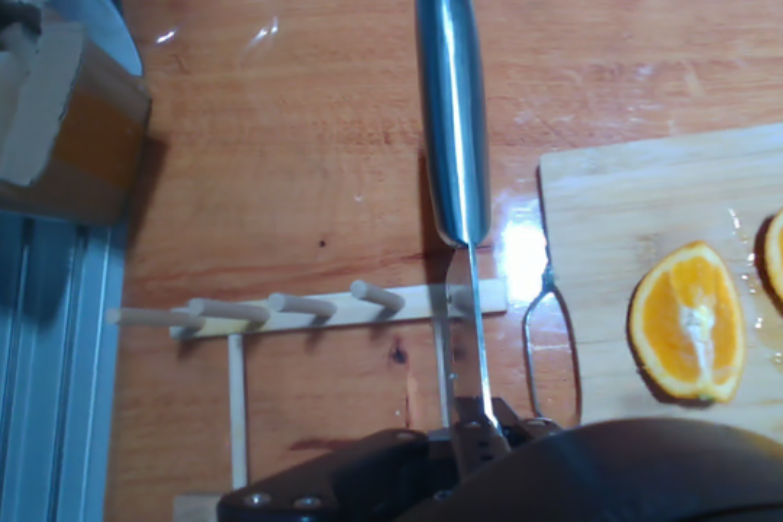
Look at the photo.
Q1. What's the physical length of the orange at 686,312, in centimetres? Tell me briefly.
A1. The true length of the orange at 686,312, not its pixel size, is 7.6 cm.

